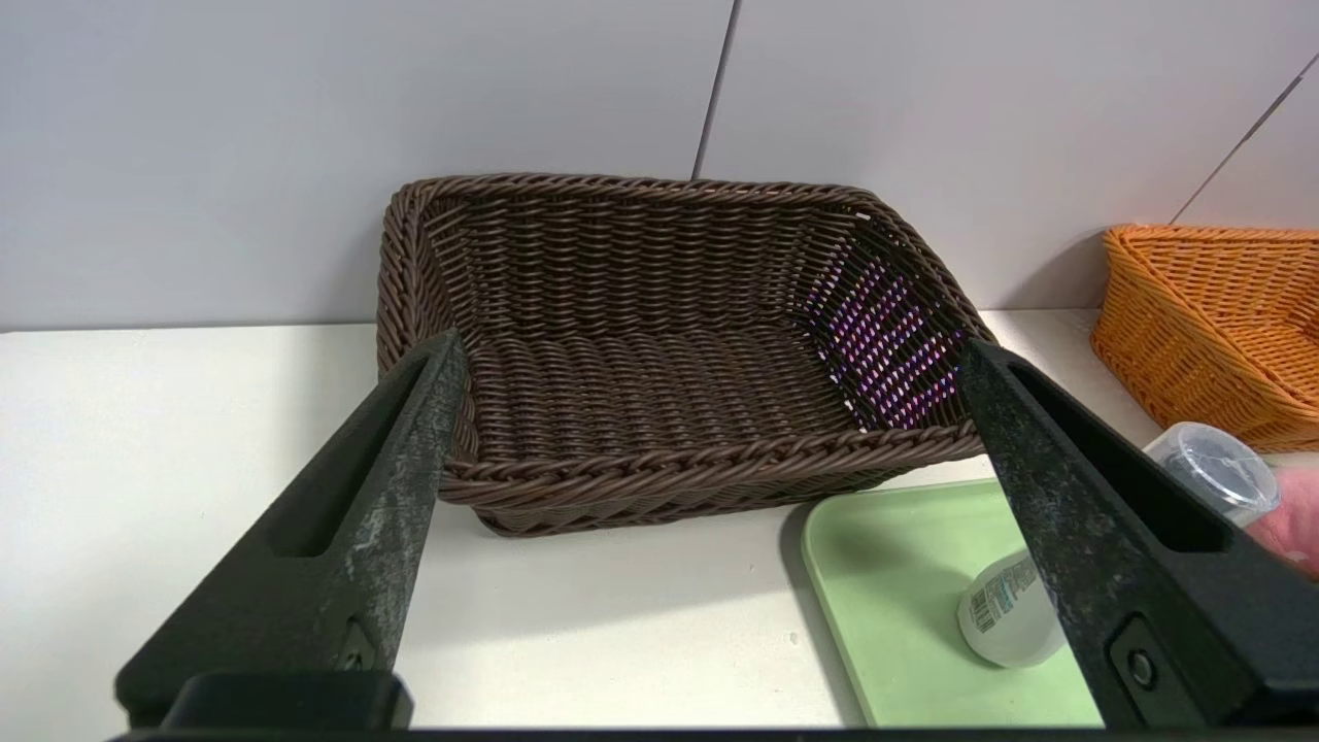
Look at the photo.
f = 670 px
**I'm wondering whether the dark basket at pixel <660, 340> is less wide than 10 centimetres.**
nope

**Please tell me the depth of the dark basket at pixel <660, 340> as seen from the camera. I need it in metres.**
The camera is 0.434 metres from the dark basket at pixel <660, 340>.

